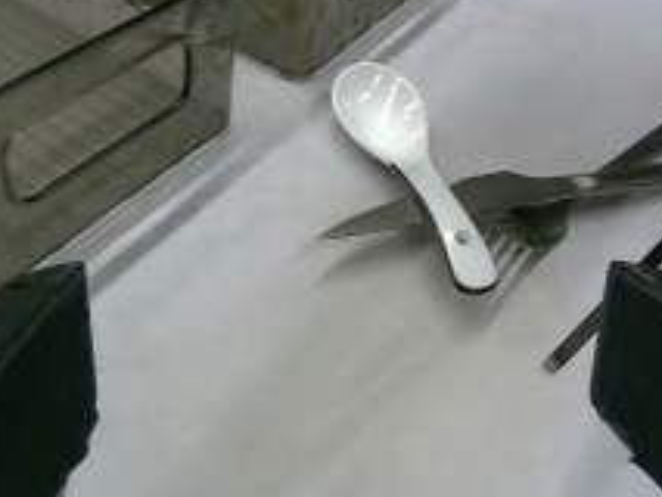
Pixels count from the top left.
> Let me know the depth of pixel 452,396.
Looks like 228 mm.
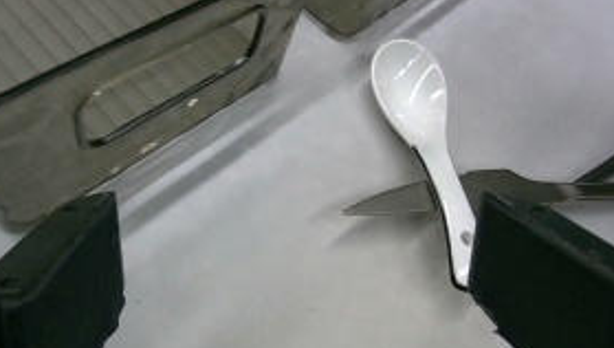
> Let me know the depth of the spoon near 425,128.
Looks like 245 mm.
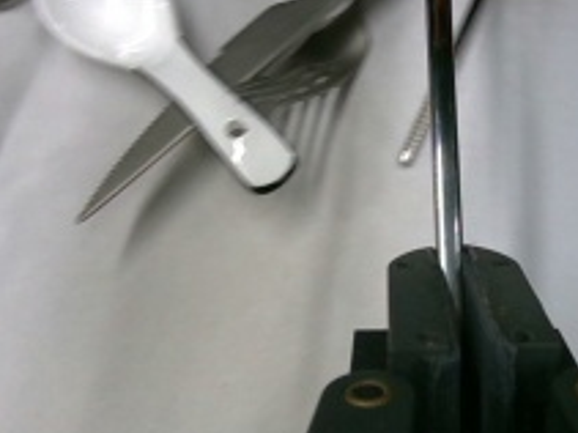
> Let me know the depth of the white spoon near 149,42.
Looks like 218 mm.
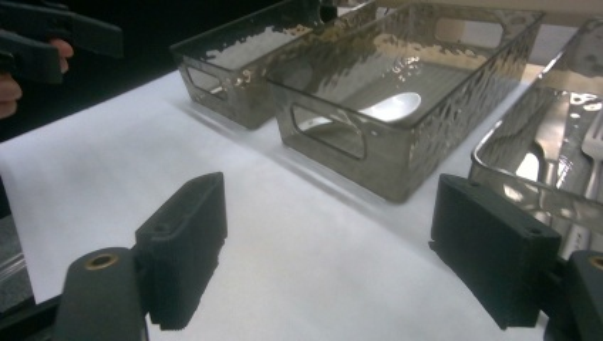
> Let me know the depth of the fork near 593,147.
Looks like 268 mm.
